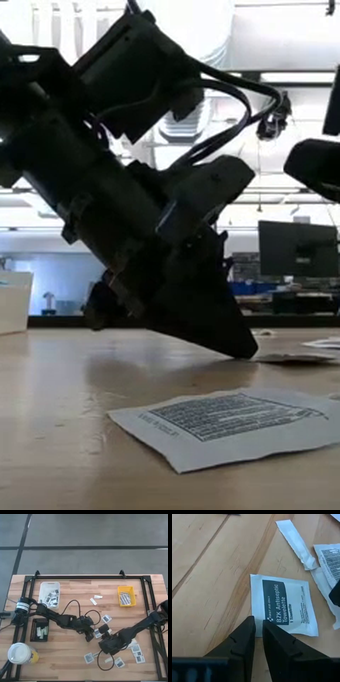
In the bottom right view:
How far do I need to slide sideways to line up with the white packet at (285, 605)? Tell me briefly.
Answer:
About 0.020 metres to the right, I think.
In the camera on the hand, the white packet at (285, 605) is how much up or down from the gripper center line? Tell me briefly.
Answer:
Should be 0.015 metres up.
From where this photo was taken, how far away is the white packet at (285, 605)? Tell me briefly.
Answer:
Depth: 0.107 metres.
